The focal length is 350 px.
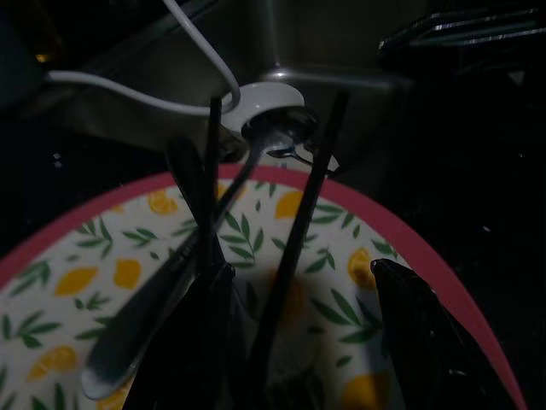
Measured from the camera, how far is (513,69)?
16.6 centimetres

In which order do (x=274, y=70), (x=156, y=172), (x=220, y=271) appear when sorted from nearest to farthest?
(x=220, y=271) → (x=156, y=172) → (x=274, y=70)

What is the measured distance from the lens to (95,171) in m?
0.23

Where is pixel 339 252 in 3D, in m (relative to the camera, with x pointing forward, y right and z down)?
(0.150, 0.028, 0.020)

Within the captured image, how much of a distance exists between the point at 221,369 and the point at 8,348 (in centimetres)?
11.2

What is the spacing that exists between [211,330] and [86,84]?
38.9 cm

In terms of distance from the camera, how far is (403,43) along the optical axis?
170 mm

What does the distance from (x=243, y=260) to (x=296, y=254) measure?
24 mm

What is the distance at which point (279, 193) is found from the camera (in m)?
0.18

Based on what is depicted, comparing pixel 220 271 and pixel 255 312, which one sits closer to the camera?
pixel 220 271

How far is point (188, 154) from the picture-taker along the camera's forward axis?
0.19 meters

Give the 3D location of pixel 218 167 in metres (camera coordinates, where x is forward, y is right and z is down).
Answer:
(0.189, -0.031, -0.022)

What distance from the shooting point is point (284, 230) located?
0.16m

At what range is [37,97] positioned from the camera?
0.35m

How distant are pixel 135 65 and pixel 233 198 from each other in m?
0.35

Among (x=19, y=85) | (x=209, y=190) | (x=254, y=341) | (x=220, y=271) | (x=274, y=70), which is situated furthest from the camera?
(x=274, y=70)

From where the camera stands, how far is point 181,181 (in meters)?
0.18

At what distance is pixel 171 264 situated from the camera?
5.44 inches

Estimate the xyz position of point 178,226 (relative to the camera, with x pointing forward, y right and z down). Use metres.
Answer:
(0.171, -0.048, 0.010)

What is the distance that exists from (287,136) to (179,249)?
0.08 m

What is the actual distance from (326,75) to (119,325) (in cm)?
61.3

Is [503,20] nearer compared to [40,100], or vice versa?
[503,20]

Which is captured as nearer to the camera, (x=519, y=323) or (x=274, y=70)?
(x=519, y=323)
